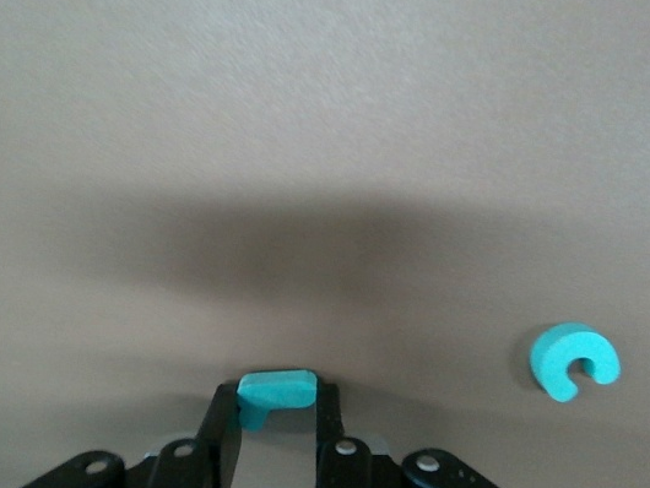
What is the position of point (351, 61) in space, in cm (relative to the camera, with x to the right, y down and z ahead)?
(0.8, -5.4, 14.0)

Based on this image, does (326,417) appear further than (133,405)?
No

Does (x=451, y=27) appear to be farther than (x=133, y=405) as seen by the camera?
No

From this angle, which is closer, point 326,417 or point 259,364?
point 326,417

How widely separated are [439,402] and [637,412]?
6.8 centimetres

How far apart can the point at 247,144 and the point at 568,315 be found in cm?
11.8

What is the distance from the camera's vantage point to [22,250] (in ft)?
0.487

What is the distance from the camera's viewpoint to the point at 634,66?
5.61 inches

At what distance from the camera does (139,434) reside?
0.163 meters

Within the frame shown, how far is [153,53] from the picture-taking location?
0.137 metres

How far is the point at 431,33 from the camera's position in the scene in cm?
13.9

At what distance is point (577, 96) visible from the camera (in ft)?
0.472

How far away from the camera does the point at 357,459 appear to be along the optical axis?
115 mm

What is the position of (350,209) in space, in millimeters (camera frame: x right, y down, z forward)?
(8, -11, 149)

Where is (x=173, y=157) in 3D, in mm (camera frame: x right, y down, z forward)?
(-47, -27, 144)

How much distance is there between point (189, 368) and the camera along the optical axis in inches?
6.24

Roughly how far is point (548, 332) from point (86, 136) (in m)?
0.160

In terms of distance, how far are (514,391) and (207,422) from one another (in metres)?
0.102

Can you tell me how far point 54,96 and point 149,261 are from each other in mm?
58

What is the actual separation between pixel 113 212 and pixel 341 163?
7.3 cm

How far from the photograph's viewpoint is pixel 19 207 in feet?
0.477
